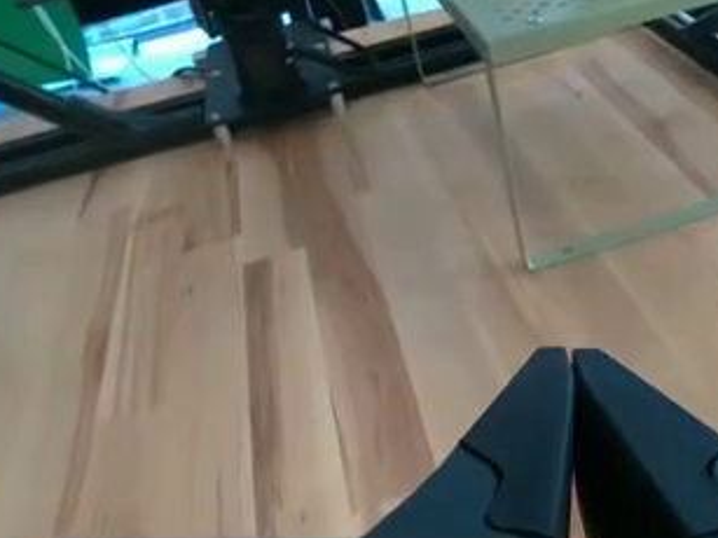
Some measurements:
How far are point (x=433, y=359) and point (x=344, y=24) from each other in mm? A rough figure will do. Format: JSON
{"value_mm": 802}
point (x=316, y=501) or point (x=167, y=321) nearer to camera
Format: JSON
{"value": "point (x=316, y=501)"}
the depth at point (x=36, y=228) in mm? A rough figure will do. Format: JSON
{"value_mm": 672}
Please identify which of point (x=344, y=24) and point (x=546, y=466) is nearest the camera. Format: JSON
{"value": "point (x=546, y=466)"}
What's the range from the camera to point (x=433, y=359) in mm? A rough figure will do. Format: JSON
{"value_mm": 427}
